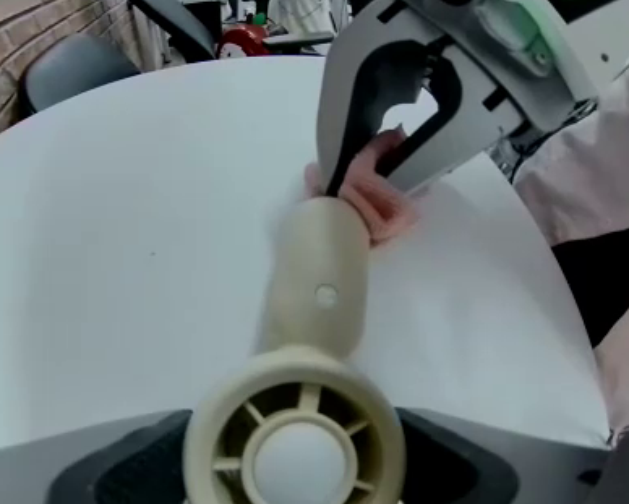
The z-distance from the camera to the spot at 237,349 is 10.4 cm.
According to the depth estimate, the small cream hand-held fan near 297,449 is 4.9 cm from the camera.
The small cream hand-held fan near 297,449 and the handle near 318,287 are 5.0 cm apart.
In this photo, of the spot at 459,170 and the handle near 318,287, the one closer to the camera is the handle near 318,287.
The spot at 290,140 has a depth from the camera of 18.5 cm.
